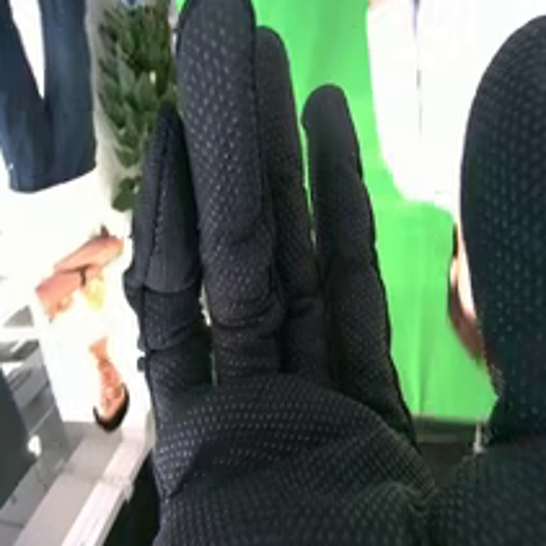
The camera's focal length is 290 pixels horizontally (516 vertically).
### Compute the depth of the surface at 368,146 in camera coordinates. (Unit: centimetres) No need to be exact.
122 centimetres

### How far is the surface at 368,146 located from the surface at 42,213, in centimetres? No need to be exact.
119 centimetres

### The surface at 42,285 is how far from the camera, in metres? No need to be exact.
0.95 metres

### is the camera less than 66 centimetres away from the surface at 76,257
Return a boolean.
False

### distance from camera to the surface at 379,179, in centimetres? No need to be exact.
126 centimetres

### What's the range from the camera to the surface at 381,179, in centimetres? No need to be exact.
126 centimetres

